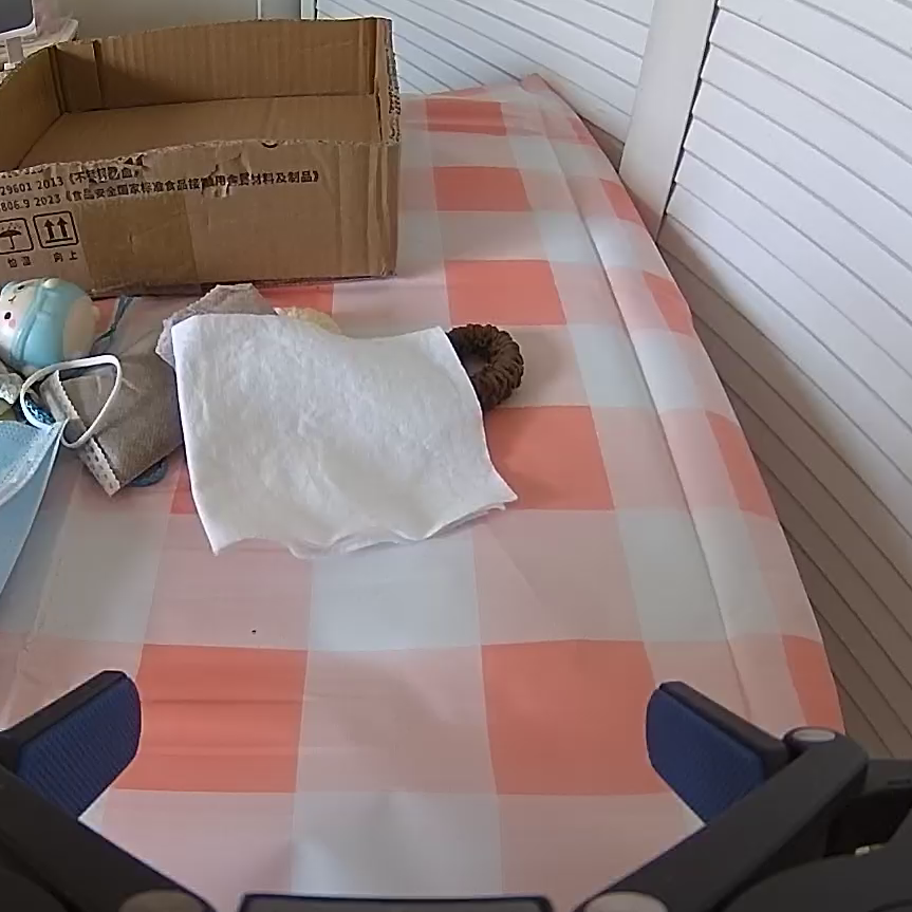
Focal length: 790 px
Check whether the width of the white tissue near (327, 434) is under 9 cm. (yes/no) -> No.
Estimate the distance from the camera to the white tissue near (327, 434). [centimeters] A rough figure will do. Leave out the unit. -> 29
